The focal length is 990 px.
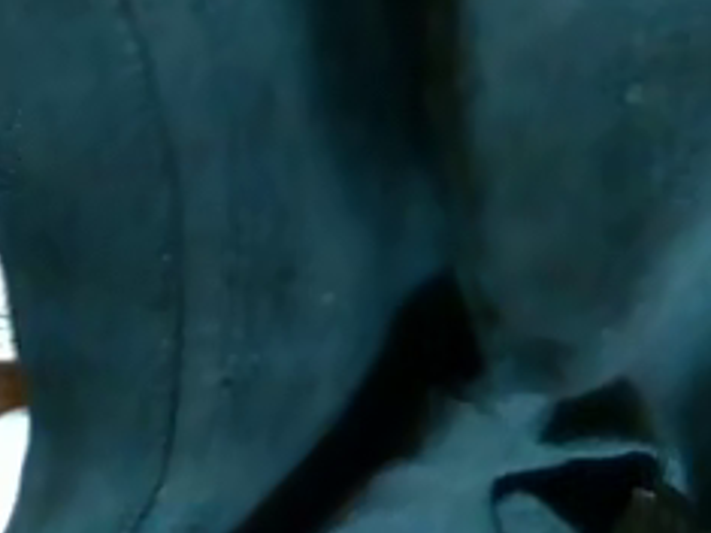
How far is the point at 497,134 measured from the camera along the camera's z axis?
112mm

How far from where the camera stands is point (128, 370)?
0.120 meters

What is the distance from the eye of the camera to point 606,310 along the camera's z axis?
4.85 inches

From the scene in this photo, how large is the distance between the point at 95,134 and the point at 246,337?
3.3 centimetres

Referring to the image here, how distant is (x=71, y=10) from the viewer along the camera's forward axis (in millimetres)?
91

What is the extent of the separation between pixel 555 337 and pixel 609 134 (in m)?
0.025

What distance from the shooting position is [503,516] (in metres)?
0.154

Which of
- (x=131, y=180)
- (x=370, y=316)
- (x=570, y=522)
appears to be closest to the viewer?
(x=131, y=180)

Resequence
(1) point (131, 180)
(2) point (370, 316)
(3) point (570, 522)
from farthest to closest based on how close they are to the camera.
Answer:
(3) point (570, 522), (2) point (370, 316), (1) point (131, 180)

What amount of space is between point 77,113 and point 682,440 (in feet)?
0.325

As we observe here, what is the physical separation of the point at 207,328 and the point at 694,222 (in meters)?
0.059

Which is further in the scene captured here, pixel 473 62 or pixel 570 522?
pixel 570 522

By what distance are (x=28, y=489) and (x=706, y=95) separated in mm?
97

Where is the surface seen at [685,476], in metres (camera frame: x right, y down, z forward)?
(0.046, 0.030, 0.151)

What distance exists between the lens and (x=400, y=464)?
13.6 cm

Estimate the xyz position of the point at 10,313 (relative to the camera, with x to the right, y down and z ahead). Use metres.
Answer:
(-0.040, 0.006, 0.112)

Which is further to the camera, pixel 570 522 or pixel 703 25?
pixel 570 522

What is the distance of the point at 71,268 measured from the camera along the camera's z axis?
110 millimetres

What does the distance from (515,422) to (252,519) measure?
3.9 centimetres

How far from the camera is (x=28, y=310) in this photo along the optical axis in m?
0.112

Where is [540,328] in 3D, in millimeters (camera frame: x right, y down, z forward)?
(21, 7, 123)

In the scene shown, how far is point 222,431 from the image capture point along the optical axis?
129 millimetres

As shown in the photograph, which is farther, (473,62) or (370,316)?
(370,316)
